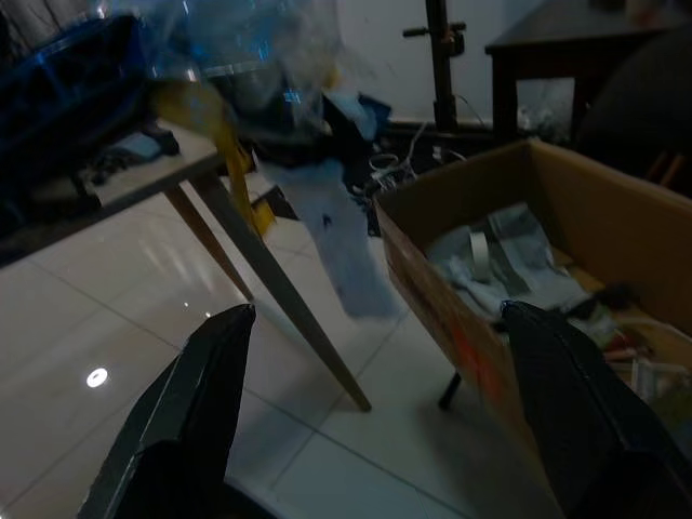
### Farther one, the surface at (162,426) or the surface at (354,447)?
the surface at (354,447)

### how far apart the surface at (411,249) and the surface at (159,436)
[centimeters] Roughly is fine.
roughly 54 centimeters

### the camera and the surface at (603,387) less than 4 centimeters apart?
no

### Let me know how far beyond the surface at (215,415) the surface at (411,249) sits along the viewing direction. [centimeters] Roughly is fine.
roughly 51 centimeters

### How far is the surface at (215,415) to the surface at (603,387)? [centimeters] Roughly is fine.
roughly 7 centimeters

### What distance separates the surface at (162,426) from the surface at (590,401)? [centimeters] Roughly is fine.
roughly 7 centimeters

